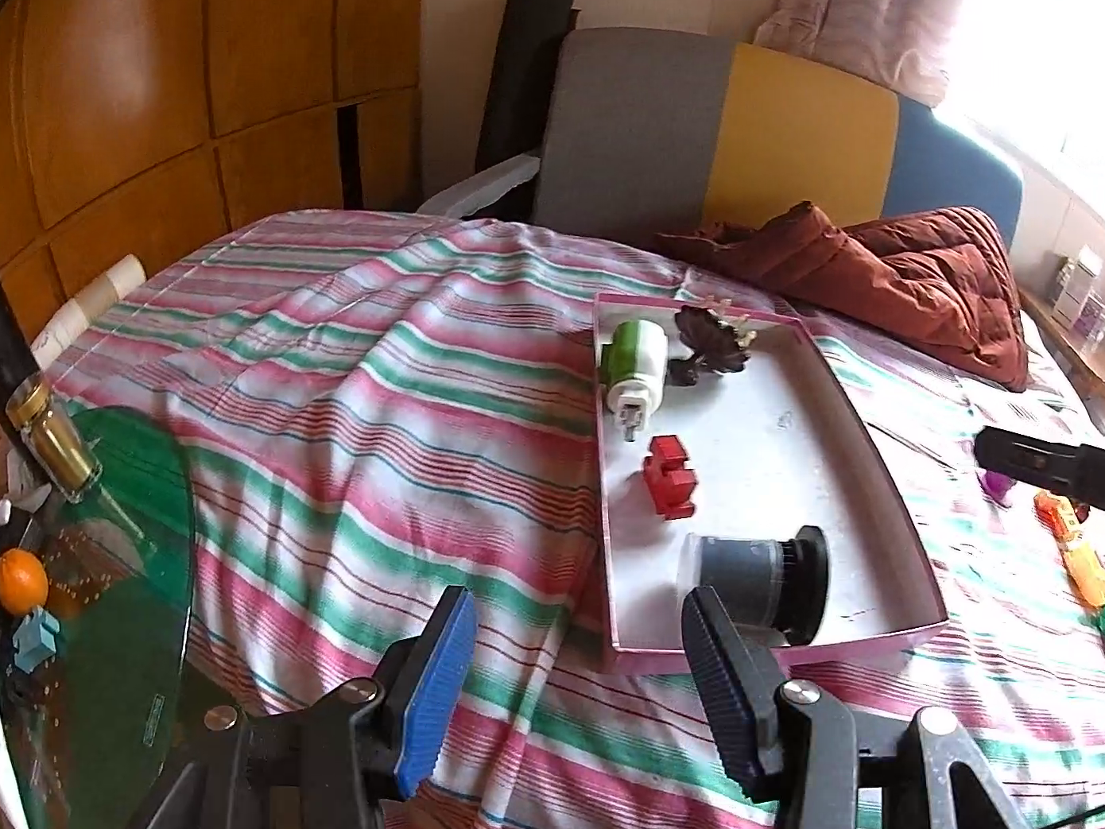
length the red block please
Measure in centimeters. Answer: It's 4.7cm long.
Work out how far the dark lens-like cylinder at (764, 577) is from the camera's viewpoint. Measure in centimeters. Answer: The camera is 19.8cm from the dark lens-like cylinder at (764, 577).
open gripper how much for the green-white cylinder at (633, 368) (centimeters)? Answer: Somewhere near 4.0cm.
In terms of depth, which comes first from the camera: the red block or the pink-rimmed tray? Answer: The red block is closer.
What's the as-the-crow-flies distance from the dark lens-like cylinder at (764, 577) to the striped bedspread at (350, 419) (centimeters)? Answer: 26.7cm or so.
